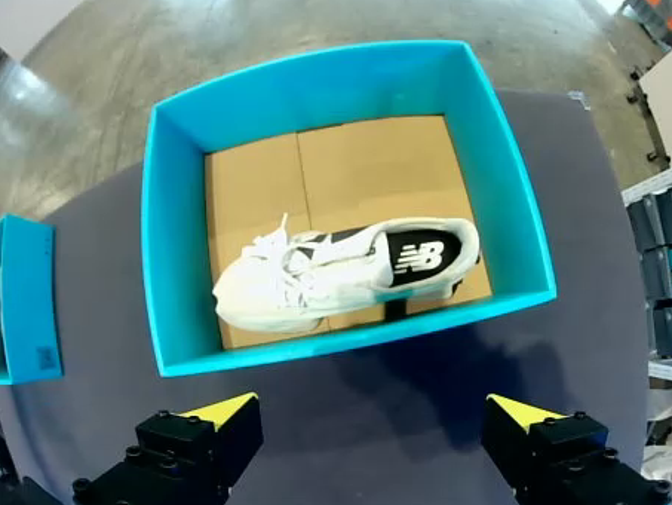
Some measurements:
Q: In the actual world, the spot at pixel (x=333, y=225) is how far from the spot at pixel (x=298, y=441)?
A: 28.5 centimetres
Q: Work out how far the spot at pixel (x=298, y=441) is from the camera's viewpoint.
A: 35.2 centimetres
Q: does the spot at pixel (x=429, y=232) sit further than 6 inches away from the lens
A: yes
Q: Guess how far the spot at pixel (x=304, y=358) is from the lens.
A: 37.1 centimetres
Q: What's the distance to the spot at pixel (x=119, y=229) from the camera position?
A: 43.3 centimetres
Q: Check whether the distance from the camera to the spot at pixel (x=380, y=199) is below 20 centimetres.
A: no
